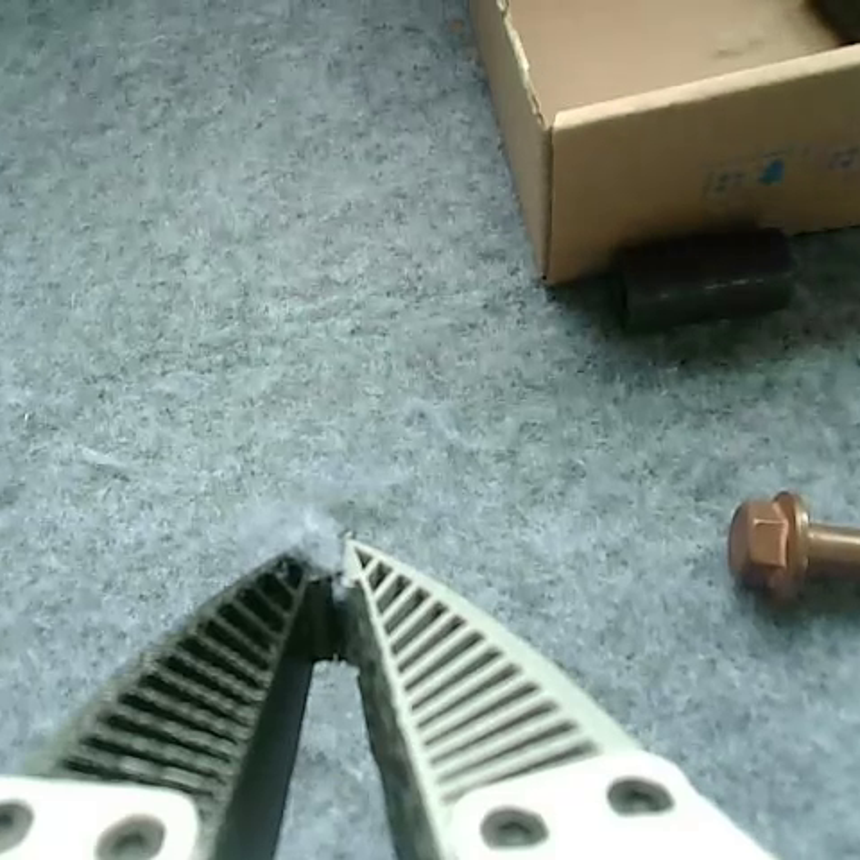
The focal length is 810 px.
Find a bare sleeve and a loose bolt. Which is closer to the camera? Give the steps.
Bare sleeve: pixel (701, 276), depth ≈ 17.2 cm
Loose bolt: pixel (832, 547), depth ≈ 14.8 cm
Depths: 14.8 < 17.2
Closer: loose bolt
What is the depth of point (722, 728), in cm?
14.9
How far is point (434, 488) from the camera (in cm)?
17.8
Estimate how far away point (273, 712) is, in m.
0.097
